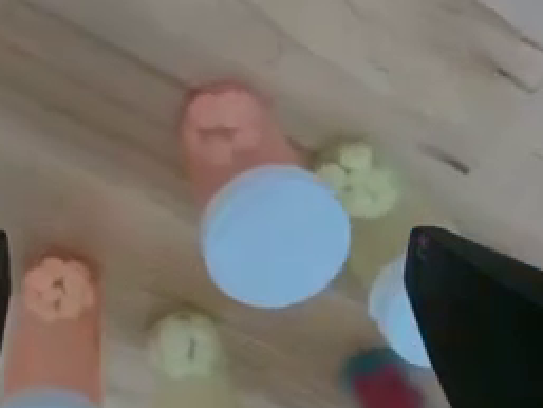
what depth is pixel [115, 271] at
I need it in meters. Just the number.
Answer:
0.194
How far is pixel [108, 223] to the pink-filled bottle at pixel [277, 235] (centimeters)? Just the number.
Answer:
7.6
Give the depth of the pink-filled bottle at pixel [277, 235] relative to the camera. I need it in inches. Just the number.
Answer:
5.0
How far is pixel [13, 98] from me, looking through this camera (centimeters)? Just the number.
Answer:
16.3
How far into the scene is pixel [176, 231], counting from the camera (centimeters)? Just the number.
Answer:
19.2
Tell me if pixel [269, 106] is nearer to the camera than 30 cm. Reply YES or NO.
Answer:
YES
